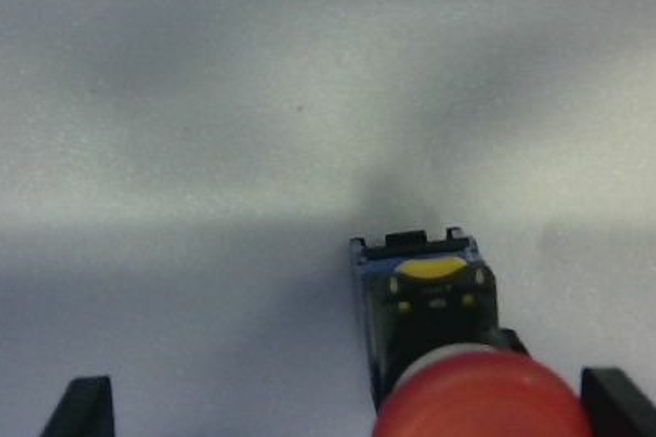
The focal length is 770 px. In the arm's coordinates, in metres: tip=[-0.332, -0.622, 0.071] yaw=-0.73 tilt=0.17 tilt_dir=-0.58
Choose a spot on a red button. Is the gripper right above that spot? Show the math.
Red button: pixel (485, 431)
Where the gripper would land: (341, 389)
Gap right in the picture: about 0.022 m
Gap up in the picture: about 0.001 m
Picture right, in the arm's axes = (cos(yaw), sin(yaw)) = (cos(-0.73), sin(-0.73)) = (0.745, -0.667)
Picture up, in the arm's axes = (-sin(yaw), cos(yaw)) = (0.667, 0.745)
Move = gap right * picture right + gap up * picture up = 0.022 * (0.745, -0.667) + 0.001 * (0.667, 0.745) = (0.017, -0.014) m
Goal = tip + move = (-0.332, -0.622) + (0.017, -0.014) = (-0.315, -0.636) m
Length of the move = sqrt(0.017^2 + (-0.014)^2) = 0.022 m
Lined up (within 0.02 m)? 0.022 >= 0.02, so no
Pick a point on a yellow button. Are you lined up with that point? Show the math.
Yellow button: pixel (444, 266)
Where the gripper would land: (341, 389)
Gap right in the picture: about 0.030 m
Gap up in the picture: about 0.019 m
Picture right, in the arm's axes = (cos(yaw), sin(yaw)) = (cos(-0.73), sin(-0.73)) = (0.745, -0.667)
Picture up, in the arm's axes = (-sin(yaw), cos(yaw)) = (0.667, 0.745)
Move = gap right * picture right + gap up * picture up = 0.030 * (0.745, -0.667) + 0.019 * (0.667, 0.745) = (0.035, -0.006) m
Goal = tip + move = (-0.332, -0.622) + (0.035, -0.006) = (-0.297, -0.628) m
Length of the move = sqrt(0.035^2 + (-0.006)^2) = 0.036 m
Lined up (within 0.02 m)? 0.036 >= 0.02, so no
